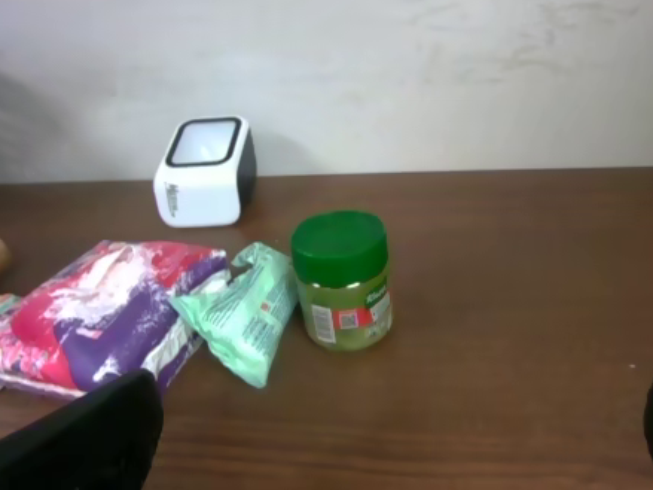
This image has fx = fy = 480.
What advance is still needed to bring the fingertips level with the jar seen at (342, 277)?
Answer: 20.0 cm.
I need to line up with the jar seen at (342, 277). How far sideways?
Answer: 3.7 cm left.
